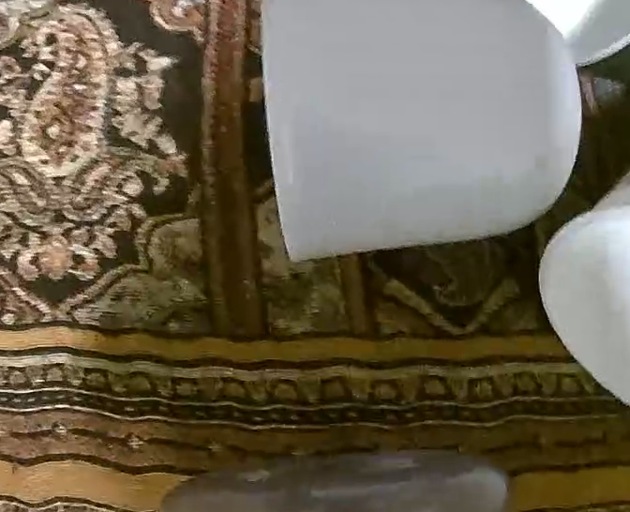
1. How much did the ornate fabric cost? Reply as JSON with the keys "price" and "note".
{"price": null, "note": "The price can't be told from the photo."}
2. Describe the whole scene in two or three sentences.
Smooth white rounded shapes fill much of the upper right, over an ornate fabric in brown, gold, cream and black. The fabric has a paisley motif at the left and decorative bands running across the lower part. A dark grey rounded shape is partly visible at the bottom edge.
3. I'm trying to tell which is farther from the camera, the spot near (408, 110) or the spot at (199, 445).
The spot at (199, 445)
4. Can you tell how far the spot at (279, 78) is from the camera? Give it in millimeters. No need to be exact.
Around 116 millimeters
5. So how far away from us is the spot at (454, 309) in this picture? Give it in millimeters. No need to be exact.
Around 156 millimeters
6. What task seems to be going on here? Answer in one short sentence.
A gripper seems to be working close above a surface, but the exact task isn't clear.
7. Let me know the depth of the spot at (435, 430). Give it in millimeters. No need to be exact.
Around 145 millimeters
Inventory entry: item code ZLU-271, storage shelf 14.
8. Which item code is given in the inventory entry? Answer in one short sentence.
The item code is ZLU-271.
